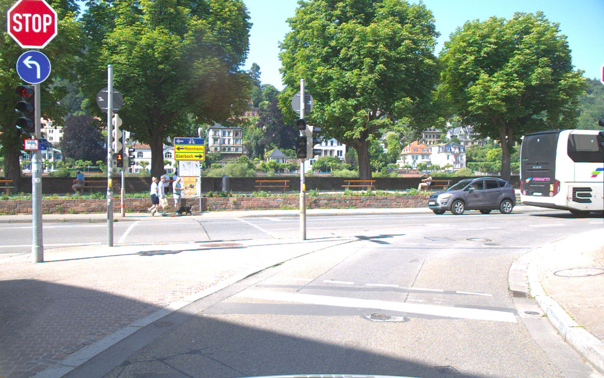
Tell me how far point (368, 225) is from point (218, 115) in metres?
13.7

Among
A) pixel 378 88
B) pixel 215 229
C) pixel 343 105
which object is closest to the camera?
pixel 215 229

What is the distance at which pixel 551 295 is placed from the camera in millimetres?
7448

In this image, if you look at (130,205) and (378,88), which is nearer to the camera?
(130,205)

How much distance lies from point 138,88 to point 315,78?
469 inches

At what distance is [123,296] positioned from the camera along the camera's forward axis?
21.9 ft

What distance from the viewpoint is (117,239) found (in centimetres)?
1438

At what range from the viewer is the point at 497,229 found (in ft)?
55.1

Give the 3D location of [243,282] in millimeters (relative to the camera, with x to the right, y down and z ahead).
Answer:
(-1020, 1470, 8165)

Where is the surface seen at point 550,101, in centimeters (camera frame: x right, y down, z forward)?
(1807, -595, 3767)

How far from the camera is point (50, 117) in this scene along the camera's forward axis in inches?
1042

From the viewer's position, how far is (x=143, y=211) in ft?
82.0

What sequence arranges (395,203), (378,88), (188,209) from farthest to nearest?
(378,88), (395,203), (188,209)

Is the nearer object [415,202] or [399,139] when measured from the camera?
[415,202]

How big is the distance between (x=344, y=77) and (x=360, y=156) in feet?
18.0

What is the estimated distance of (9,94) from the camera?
82.0 ft

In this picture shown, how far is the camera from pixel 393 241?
45.3 feet

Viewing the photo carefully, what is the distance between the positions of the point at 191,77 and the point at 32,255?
1725 centimetres

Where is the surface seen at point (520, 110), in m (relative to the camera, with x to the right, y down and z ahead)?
(15.58, -5.25, 37.03)

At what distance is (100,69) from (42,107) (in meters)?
4.27

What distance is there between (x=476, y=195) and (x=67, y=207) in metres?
19.3

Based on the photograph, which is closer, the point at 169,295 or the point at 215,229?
the point at 169,295

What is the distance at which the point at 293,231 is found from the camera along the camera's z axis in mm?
16387
